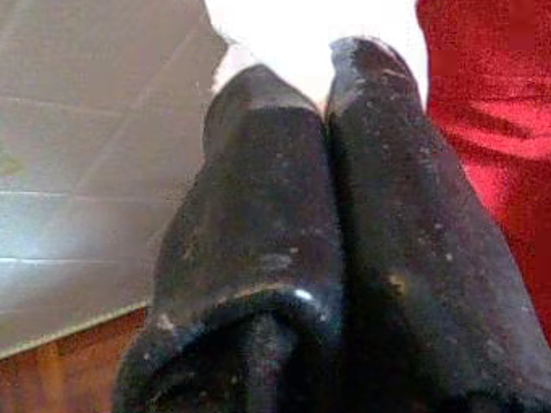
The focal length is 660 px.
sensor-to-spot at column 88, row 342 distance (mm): 763
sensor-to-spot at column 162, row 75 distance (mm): 419
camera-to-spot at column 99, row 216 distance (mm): 554
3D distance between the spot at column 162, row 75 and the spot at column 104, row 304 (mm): 385
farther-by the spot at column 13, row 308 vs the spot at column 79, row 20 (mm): 309
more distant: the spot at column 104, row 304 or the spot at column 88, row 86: spot at column 104, row 304
